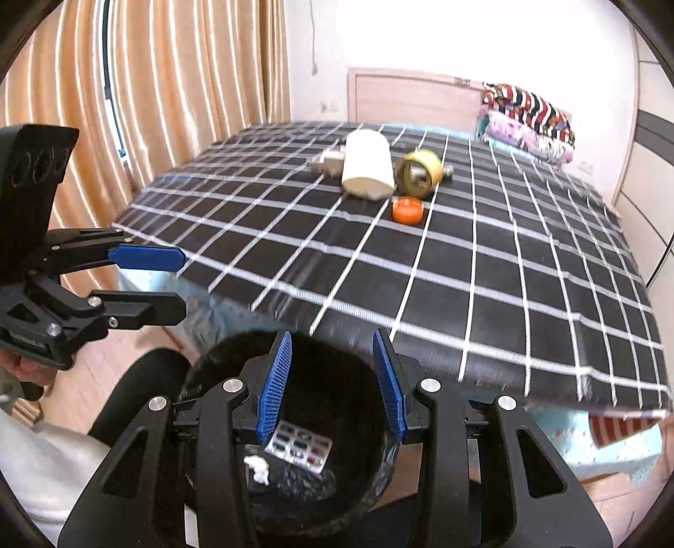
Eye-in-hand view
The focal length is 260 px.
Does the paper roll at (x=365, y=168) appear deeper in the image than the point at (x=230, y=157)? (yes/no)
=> No
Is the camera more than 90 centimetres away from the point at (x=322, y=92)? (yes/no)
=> Yes
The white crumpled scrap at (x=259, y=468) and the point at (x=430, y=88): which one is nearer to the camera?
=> white crumpled scrap at (x=259, y=468)
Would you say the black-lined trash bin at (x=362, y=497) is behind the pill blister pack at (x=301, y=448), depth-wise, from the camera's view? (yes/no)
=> No
